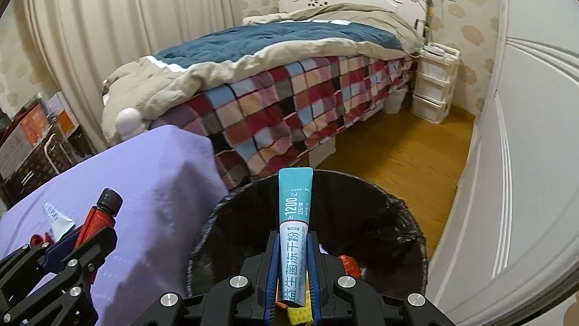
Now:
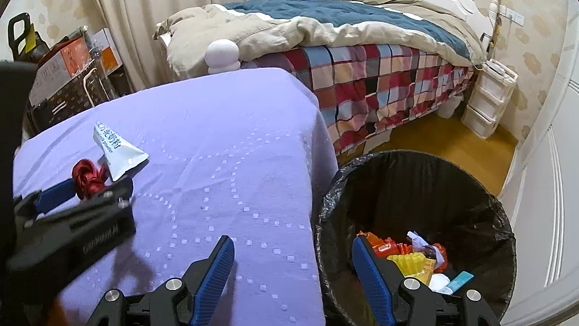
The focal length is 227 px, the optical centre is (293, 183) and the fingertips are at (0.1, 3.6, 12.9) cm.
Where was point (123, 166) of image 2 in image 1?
[60, 232]
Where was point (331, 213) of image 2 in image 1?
[201, 249]
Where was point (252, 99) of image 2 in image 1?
[136, 164]
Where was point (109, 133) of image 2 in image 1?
[50, 209]
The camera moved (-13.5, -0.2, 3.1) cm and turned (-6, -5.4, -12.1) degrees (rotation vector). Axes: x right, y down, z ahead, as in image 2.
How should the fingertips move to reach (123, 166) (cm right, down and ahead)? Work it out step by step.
Match in image 1: (60, 232)
Lens distortion: too large to triangulate
Depth ≈ 16.9 cm
Right of the camera ≈ -16.1 cm
Down from the camera ≈ -1.6 cm
Offset = (right, down, depth) − fingertips = (-16.1, -1.6, 16.9) − (0.1, 3.6, 12.9) = (-16.2, -5.2, 4.0) cm
Between the fingers? no
